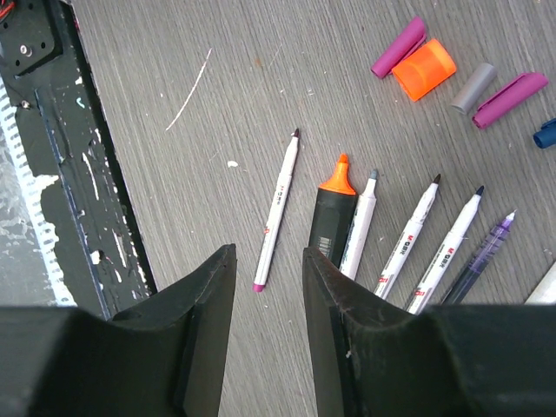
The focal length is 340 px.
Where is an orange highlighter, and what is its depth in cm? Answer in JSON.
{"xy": [336, 197], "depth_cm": 24.4}
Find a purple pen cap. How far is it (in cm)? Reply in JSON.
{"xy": [410, 39], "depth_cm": 22.3}
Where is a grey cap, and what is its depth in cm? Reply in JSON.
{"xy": [483, 76], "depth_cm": 21.1}
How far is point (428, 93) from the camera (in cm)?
23.1
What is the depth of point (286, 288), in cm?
28.2
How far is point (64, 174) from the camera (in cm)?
35.1
